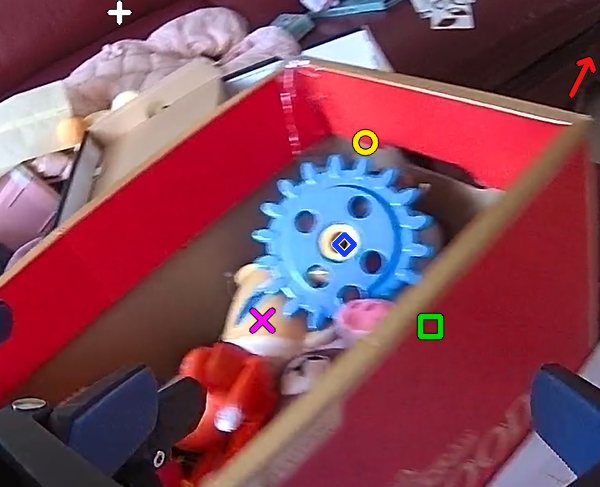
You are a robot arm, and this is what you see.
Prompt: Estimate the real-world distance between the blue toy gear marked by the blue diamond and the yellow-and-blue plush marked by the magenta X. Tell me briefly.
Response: About 7.9 centimetres apart.

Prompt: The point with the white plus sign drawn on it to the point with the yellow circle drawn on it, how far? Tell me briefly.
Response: 114.9 centimetres

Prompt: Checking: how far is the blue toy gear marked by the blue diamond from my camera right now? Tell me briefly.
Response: Roughly 42.4 centimetres.

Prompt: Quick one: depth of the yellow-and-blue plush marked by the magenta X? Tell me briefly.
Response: 43.1 centimetres.

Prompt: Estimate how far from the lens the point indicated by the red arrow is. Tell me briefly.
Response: 135.9 centimetres, roughly.

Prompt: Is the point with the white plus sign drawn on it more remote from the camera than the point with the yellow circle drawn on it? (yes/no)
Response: yes

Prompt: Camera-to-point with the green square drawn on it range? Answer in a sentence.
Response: I'd say 26.8 centimetres.

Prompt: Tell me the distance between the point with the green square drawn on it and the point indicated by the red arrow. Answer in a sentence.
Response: I'd say 136.9 centimetres.

